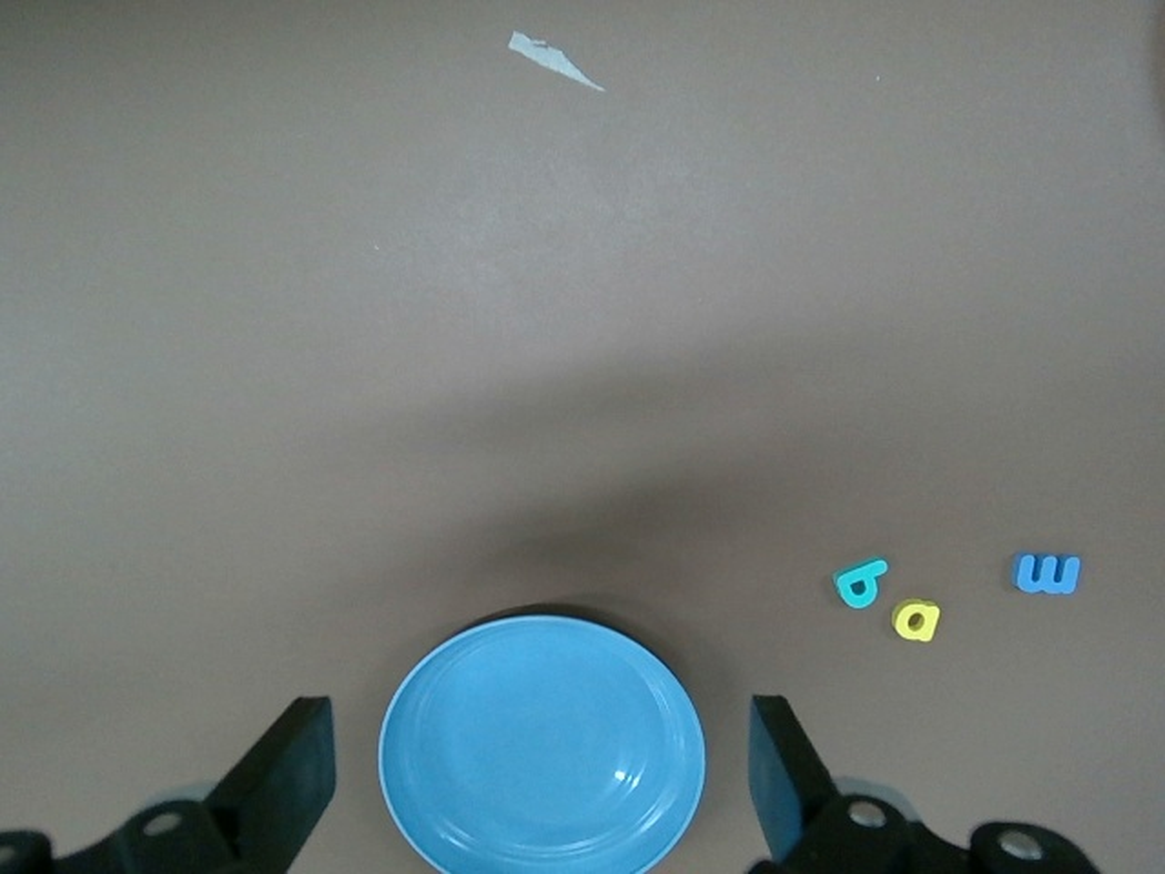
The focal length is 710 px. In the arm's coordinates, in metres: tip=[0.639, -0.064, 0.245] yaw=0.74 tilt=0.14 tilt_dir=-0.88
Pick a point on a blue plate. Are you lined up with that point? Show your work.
Blue plate: at (543, 741)
Going straight down, the gripper lands at: (573, 451)
Error right in the image ~ -0.023 m
Error up in the image ~ -0.186 m
Image right, in the arm's axes = (cos(yaw), sin(yaw)) = (cos(0.74), sin(0.74)) = (0.738, 0.674)
Image up, in the arm's axes = (-sin(yaw), cos(yaw)) = (-0.674, 0.738)
Move = error right * image right + error up * image up = -0.023 * (0.738, 0.674) + (-0.186) * (-0.674, 0.738) = (0.108, -0.153) m
New position = tip + move = (0.639, -0.064) + (0.108, -0.153) = (0.747, -0.217) m
Length of the move = sqrt(0.108**2 + (-0.153)**2) = 0.187 m
Lined up (within 0.02 m)? 0.187 >= 0.02, so no
